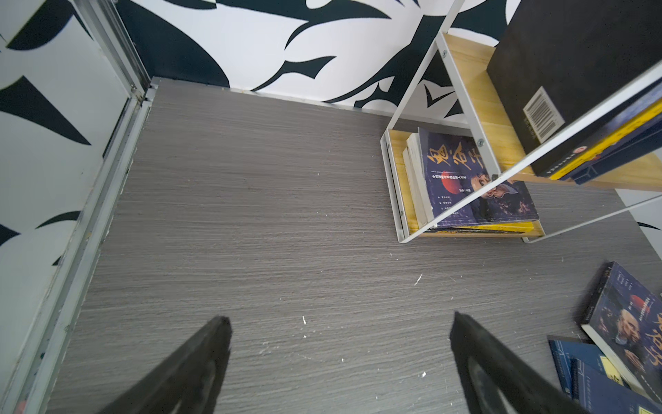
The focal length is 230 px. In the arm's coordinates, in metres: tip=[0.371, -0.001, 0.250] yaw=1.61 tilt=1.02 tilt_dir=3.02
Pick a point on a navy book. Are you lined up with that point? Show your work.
Navy book: at (456, 173)
Spot straight below the gripper: (291, 341)
Gap right in the picture ≈ 0.229 m
Gap up in the picture ≈ 0.214 m
Picture right, in the arm's axes = (cos(yaw), sin(yaw)) = (cos(1.61), sin(1.61)) = (-0.039, 0.999)
Picture up, in the arm's axes = (-sin(yaw), cos(yaw)) = (-0.999, -0.039)
Move = gap right · picture right + gap up · picture up = 0.229 · (-0.039, 0.999) + 0.214 · (-0.999, -0.039) = (-0.223, 0.220) m
Goal = tip + move = (0.371, -0.001) + (-0.223, 0.220) = (0.148, 0.219) m
Length of the move = √((-0.223)² + 0.220²) = 0.313 m
Lined up (within 0.02 m)? 0.313 ≥ 0.02, so no
